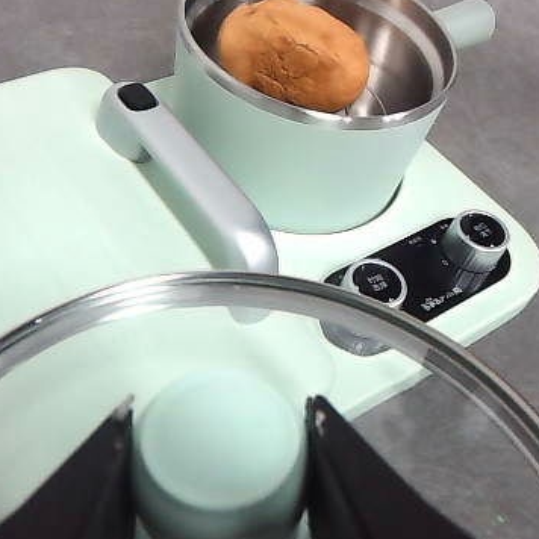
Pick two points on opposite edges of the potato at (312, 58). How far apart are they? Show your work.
True size ≈ 8.8 cm
Endpoints: (222, 23), (369, 81)
Apparent size = √((369 - 222)² + (81 - 23)²) = 158 px
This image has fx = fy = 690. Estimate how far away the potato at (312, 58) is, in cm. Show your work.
Depth = focal length · true size / apparent size = 690 · 8.8 / 158 = 38.4 cm
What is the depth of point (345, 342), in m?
0.194
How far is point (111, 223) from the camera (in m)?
0.341
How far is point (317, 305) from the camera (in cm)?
19.3
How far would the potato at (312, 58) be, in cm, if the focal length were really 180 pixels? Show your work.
Depth = focal length · true size / apparent size = 180 · 8.8 / 158 = 10.0 cm
